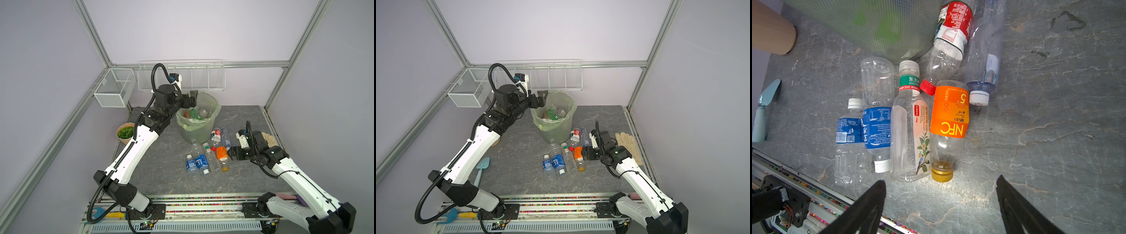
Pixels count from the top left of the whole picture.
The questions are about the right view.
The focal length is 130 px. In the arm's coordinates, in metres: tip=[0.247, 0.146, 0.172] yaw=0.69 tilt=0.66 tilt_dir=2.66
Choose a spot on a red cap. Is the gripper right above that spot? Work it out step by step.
Red cap: pixel (927, 88)
Going straight down, the gripper lands at: (964, 152)
Error right in the image ≈ -0.061 m
Error up in the image ≈ 0.113 m
Image right, in the arm's axes = (cos(yaw), sin(yaw)) = (cos(0.69), sin(0.69)) = (0.771, 0.637)
Image up, in the arm's axes = (-sin(yaw), cos(yaw)) = (-0.637, 0.771)
Move = error right × image right + error up × image up = -0.061 × (0.771, 0.637) + 0.113 × (-0.637, 0.771) = (-0.119, 0.048) m
Target = tip + move = (0.247, 0.146) + (-0.119, 0.048) = (0.128, 0.194) m
Length of the move = √((-0.119)² + 0.048²) = 0.128 m
Lined up (within 0.02 m)? 0.128 ≥ 0.02, so no
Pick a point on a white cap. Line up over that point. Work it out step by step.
White cap: pixel (979, 98)
Going straight down, the gripper lands at: (964, 152)
Error right in the image ≈ 0.031 m
Error up in the image ≈ 0.086 m
Image right, in the arm's axes = (cos(yaw), sin(yaw)) = (cos(0.69), sin(0.69)) = (0.771, 0.637)
Image up, in the arm's axes = (-sin(yaw), cos(yaw)) = (-0.637, 0.771)
Move = error right × image right + error up × image up = 0.031 × (0.771, 0.637) + 0.086 × (-0.637, 0.771) = (-0.031, 0.086) m
Target = tip + move = (0.247, 0.146) + (-0.031, 0.086) = (0.216, 0.232) m
Length of the move = √((-0.031)² + 0.086²) = 0.091 m
Already lined up (within 0.02 m)? 0.091 ≥ 0.02, so no
